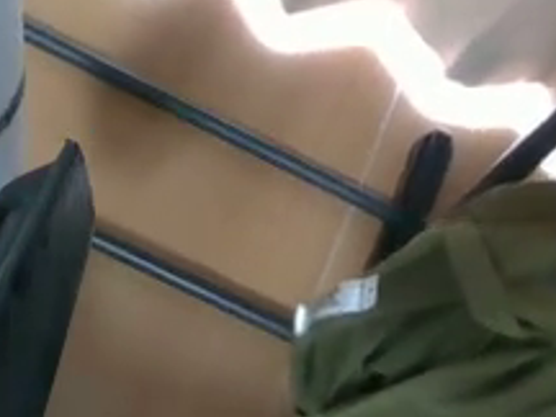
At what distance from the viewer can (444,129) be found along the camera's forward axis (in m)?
0.86

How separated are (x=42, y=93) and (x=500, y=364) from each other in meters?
0.57

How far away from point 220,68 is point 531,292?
544 mm

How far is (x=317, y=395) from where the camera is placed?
0.40m

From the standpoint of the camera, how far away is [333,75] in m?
0.85

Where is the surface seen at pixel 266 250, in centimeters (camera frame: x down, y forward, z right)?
(4.0, 79.1, -0.7)

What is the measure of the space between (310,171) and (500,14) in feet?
0.75

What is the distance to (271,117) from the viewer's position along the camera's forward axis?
0.81m

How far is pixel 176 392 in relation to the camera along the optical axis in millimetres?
752

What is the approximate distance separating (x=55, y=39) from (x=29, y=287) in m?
0.69

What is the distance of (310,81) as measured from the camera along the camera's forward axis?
0.84 metres

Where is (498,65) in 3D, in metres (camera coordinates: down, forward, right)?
(-0.143, 0.836, 0.224)

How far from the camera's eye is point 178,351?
76.3 centimetres

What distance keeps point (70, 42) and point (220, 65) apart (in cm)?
13.8

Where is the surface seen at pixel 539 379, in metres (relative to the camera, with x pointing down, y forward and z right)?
(0.067, 0.320, 0.103)

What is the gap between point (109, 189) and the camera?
0.77 meters

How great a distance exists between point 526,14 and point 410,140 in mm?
171

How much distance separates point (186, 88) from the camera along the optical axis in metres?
0.80
